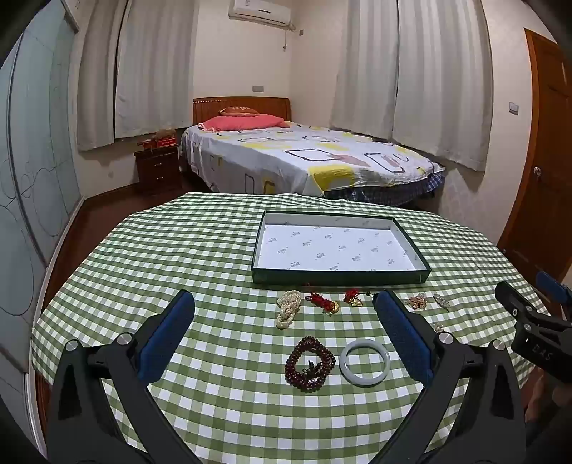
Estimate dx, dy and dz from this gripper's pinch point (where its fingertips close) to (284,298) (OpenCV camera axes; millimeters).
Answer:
(-3, 66, 189)

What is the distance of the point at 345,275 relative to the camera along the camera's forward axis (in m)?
0.345

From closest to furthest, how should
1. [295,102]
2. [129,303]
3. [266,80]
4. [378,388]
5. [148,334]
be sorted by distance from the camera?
[148,334]
[378,388]
[129,303]
[266,80]
[295,102]

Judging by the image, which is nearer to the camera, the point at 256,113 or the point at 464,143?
the point at 464,143

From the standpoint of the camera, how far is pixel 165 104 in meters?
1.817

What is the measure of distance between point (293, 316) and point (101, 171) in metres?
2.613

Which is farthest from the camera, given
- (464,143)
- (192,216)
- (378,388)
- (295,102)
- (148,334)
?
(295,102)

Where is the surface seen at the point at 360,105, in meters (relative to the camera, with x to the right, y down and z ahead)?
(0.719, -1.220, 1.810)

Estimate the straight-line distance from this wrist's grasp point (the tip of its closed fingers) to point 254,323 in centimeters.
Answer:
19.4

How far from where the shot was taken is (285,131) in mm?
1894

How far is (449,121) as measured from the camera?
3.954ft

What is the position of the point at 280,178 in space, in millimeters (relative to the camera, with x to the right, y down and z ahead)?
(-23, -201, 843)

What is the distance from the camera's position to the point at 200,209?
0.589 metres

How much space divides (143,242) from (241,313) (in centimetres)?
31.9

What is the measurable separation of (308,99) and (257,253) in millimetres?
2711

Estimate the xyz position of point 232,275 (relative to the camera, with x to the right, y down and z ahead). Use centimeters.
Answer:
(-9.5, 7.9, 37.5)

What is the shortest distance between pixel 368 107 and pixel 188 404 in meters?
2.265

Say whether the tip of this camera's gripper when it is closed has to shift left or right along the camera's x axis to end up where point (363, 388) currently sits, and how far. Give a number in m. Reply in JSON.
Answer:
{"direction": "right", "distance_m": 0.093}

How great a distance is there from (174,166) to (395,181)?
1968 mm

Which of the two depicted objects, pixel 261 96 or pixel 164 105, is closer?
pixel 164 105

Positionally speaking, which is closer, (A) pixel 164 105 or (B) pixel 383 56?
(B) pixel 383 56

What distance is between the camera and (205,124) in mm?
2036

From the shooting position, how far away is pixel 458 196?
139.7cm

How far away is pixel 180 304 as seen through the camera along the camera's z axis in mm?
96

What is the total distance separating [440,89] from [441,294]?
171.0 cm

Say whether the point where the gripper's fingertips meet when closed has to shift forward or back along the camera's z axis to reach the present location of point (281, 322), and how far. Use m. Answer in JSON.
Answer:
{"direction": "forward", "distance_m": 0.156}

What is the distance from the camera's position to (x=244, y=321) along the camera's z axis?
29.3 centimetres
